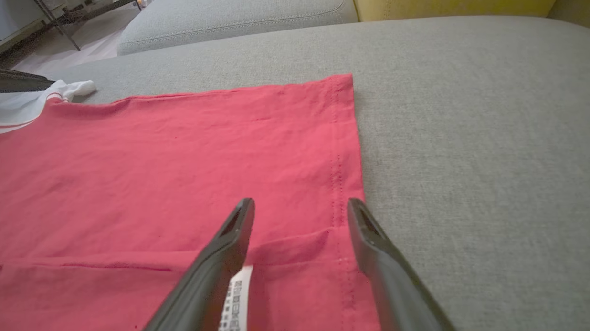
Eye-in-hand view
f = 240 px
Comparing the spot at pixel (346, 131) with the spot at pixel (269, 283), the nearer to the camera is the spot at pixel (269, 283).
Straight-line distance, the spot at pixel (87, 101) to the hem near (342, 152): 283 millimeters.
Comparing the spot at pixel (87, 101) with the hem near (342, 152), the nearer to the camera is the hem near (342, 152).
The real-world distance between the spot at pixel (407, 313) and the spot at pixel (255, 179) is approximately 114 millimeters.
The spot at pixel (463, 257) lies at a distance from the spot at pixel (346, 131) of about 100 millimeters.
